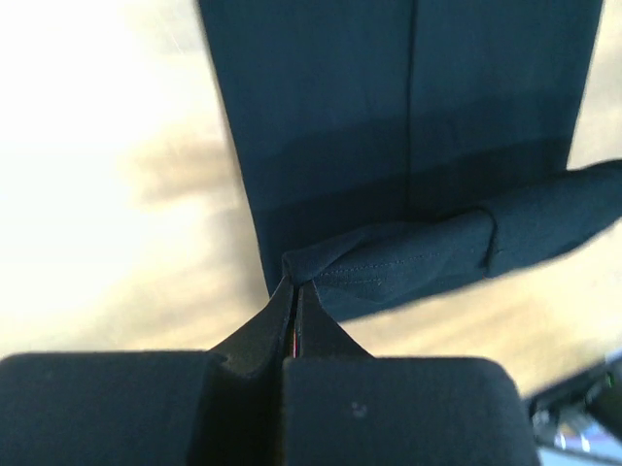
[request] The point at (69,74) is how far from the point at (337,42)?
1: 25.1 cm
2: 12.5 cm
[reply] 2
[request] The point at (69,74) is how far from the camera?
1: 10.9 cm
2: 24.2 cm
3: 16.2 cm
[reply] 3
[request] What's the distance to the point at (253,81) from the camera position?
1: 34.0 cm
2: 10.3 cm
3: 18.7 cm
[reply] 3
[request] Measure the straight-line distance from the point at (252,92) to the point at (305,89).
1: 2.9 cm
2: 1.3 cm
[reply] 1
